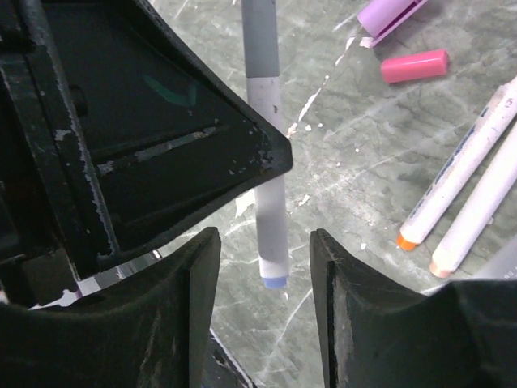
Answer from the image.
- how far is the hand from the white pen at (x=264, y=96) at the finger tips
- ~0.06 metres
